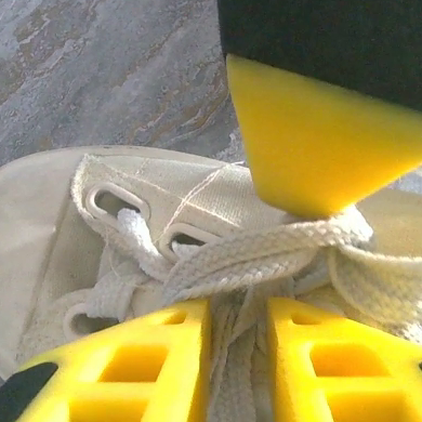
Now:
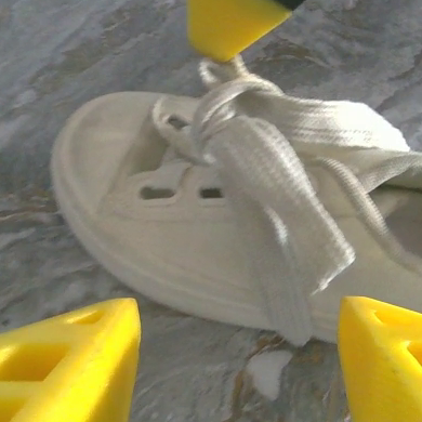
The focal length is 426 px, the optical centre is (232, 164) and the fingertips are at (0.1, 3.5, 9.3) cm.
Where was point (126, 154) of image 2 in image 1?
[43, 263]
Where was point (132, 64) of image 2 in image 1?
[61, 86]
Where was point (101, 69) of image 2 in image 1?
[22, 100]
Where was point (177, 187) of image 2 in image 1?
[126, 314]
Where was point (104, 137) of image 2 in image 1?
[10, 243]
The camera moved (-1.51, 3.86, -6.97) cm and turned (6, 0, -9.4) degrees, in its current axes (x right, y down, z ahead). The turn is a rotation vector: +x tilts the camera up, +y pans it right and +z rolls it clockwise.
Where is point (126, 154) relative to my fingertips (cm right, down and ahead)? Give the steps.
Same point in image 1: (43, 263)
Lens distortion: small
Corrected for the turn = (43, 263) rotated by (-6, 0, 9.4) degrees = (20, 278)
Disparity in y = 278 − 154 = 124 px
Pixels from centre = 278 − 164 = 114 px
Depth = (focal length × move down − pixels from centre × move ahead) / disparity = (426 × 3.86 − 114 × (-6.97)) / 124 = (1644.36 − (-794.58)) / 124 = 2438.94 / 124 = 19.7 cm
Right of the camera = (x − centre x) × depth / focal length = (126 − 232) × 19.7 / 426 = -4.9 cm
Down from the camera = (y − centre y) × depth / focal length = (154 − 164) × 19.7 / 426 = -0.5 cm
From the fingertips = (right, down, depth) − fingertips = (-4.9, -0.5, 19.7) − (0.1, 3.5, 9.3) = (-5.0, -4.0, 10.4) cm
Is that point where the fingertips would close? no
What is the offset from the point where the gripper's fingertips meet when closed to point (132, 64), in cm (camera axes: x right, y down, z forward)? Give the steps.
Same point in image 1: (61, 86)
Lens distortion: small
Corrected for the turn = (61, 86) rotated by (-6, 0, 9.4) degrees = (75, 105)
Disparity in x = 75 − 132 = -57 px
Pixels from centre = 75 − 232 = -157 px
Depth = (focal length × move right − pixels from centre × move ahead) / disparity = (426 × (-1.51) − (-157) × (-6.97)) / (-57) = (-643.26 − 1094.29) / (-57) = -1737.55 / (-57) = 30.5 cm
Right of the camera = (x − centre x) × depth / focal length = (132 − 232) × 30.5 / 426 = -7.2 cm
Down from the camera = (y − centre y) × depth / focal length = (64 − 164) × 30.5 / 426 = -7.2 cm
From the fingertips = (right, down, depth) − fingertips = (-7.2, -7.2, 30.5) − (0.1, 3.5, 9.3) = (-7.3, -10.7, 21.2) cm
Is that point where the fingertips would close? no
